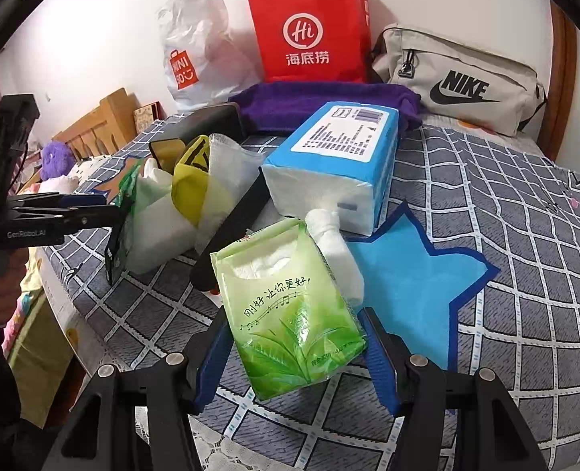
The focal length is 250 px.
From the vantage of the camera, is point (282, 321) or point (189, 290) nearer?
point (282, 321)

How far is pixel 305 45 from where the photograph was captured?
40.0 cm

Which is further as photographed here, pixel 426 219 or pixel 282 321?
pixel 426 219

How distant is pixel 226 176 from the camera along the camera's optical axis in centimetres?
18.9

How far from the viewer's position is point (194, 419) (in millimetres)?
109

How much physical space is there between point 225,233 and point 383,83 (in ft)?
1.393

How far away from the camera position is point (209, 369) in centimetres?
7.3

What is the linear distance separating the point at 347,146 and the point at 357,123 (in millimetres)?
49

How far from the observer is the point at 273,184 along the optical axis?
0.198 m

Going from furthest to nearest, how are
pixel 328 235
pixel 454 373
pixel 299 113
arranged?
pixel 299 113 > pixel 328 235 > pixel 454 373

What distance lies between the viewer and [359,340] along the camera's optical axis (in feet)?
0.302

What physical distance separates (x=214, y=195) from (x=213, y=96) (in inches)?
17.89

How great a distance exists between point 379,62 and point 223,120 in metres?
0.346

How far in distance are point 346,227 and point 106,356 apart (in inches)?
8.99

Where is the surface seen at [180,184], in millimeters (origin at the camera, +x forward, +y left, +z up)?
(168, 81, 38)

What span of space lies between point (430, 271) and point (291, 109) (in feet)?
1.273

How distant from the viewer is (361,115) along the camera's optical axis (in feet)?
0.739

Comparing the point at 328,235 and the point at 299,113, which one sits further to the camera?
the point at 299,113

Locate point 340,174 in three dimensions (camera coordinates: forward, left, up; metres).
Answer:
(0.164, -0.035, 0.042)

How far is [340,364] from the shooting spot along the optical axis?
8.8 centimetres

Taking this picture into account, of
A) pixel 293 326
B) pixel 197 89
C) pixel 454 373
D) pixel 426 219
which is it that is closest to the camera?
pixel 454 373

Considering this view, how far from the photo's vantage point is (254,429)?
10.4 centimetres

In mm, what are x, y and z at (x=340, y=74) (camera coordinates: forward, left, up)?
(422, -101, 332)
